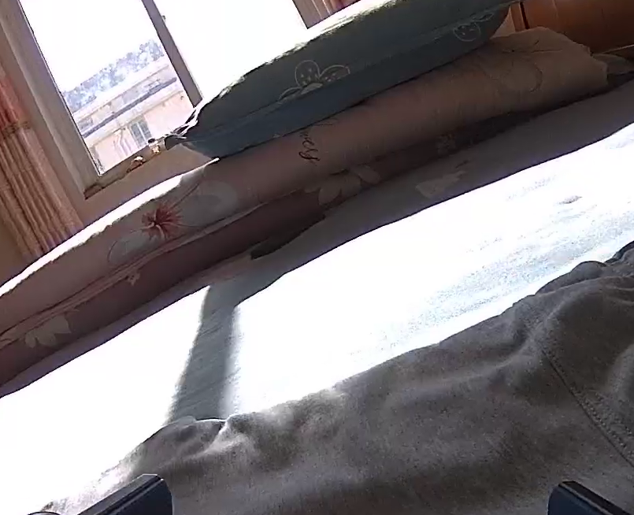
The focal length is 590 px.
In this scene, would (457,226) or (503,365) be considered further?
(457,226)

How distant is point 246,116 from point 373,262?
23.65 inches

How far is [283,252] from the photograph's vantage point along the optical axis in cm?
90.6

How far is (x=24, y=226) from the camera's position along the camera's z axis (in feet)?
8.642

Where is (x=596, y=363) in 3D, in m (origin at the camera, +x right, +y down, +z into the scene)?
(0.099, 0.036, 0.191)

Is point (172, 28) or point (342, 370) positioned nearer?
point (342, 370)

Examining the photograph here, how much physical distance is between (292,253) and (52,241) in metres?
2.184

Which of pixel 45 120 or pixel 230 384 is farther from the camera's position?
pixel 45 120

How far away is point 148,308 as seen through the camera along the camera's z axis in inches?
40.63

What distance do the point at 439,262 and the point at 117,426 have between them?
1.017ft

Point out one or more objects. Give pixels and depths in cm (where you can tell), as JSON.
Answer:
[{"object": "folded floral quilt", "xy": [131, 264], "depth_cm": 116.8}, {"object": "window", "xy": [147, 12]}, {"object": "teal pillow", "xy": [352, 67], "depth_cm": 103.2}, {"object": "pants", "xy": [423, 484], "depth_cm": 19.7}]

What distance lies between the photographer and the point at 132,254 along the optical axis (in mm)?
1151

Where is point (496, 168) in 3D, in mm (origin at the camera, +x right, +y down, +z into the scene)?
(225, -117, 721)

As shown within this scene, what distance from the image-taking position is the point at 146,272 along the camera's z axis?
115.6 cm

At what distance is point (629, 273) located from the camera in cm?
21.5

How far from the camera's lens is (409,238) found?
58.7 cm

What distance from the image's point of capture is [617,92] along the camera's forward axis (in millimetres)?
903

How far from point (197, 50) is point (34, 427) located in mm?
2393
